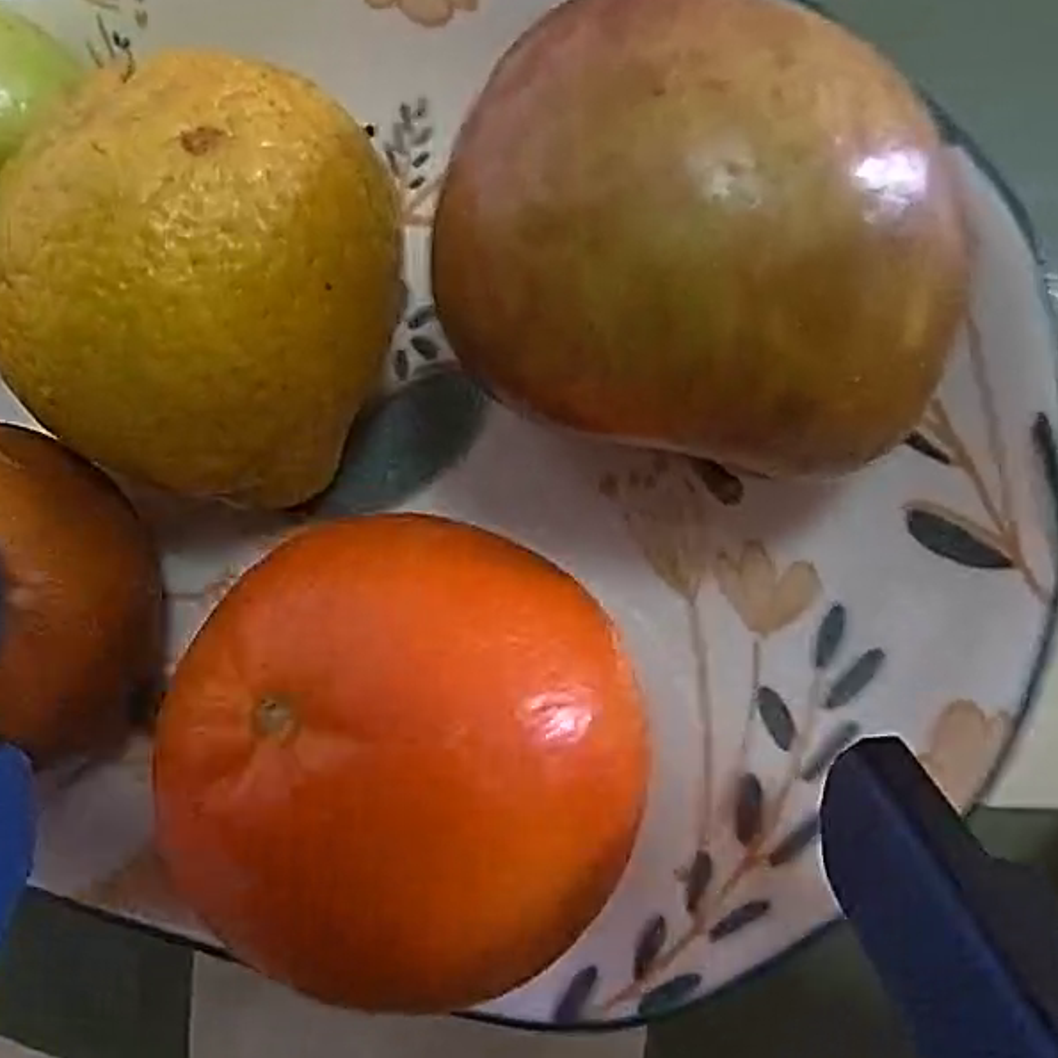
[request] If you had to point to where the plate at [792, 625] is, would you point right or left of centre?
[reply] right
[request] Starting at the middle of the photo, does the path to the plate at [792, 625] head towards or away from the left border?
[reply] away from
